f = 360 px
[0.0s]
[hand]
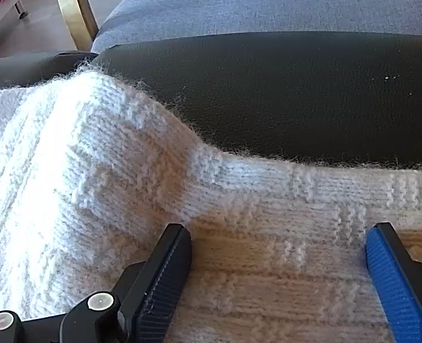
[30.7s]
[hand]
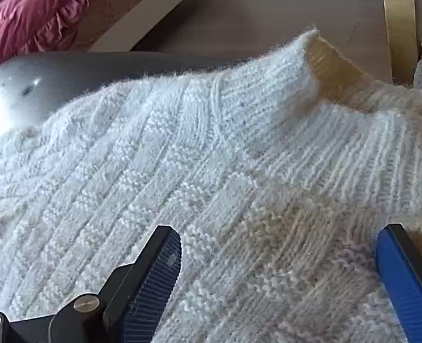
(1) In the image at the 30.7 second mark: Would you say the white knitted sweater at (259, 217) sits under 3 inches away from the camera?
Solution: no
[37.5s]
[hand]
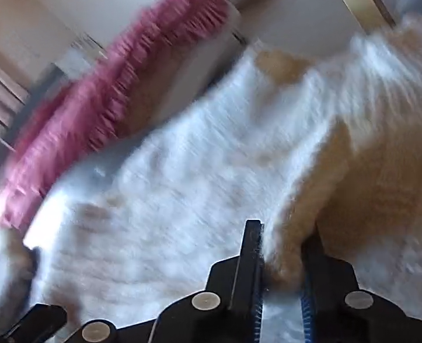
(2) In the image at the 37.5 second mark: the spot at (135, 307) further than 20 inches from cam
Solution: no
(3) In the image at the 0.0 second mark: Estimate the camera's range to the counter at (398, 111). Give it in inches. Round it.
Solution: About 6 inches.
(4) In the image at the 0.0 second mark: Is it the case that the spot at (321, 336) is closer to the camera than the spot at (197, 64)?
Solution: yes
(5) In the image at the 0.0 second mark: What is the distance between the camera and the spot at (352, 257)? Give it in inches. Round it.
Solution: Maybe 4 inches.
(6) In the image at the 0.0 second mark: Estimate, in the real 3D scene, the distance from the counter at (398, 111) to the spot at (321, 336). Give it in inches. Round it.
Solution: My estimate is 4 inches.
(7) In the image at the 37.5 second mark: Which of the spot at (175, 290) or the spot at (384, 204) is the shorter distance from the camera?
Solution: The spot at (384, 204) is nearer.
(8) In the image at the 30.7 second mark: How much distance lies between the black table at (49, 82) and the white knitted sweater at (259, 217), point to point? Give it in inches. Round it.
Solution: 15 inches
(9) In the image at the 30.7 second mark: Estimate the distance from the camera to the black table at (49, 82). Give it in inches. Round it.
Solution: It's 16 inches away.
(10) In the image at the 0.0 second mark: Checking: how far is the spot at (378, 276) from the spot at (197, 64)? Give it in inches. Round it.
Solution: ~6 inches
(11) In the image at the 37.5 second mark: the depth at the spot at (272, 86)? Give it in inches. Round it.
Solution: The camera is 8 inches from the spot at (272, 86).
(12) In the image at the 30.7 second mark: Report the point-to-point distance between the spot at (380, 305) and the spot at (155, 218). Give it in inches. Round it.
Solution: Estimated: 4 inches.
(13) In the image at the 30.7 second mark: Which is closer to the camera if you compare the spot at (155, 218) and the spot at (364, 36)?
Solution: The nearer one is the spot at (155, 218).
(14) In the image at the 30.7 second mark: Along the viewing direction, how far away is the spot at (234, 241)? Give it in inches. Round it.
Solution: Somewhere near 5 inches.
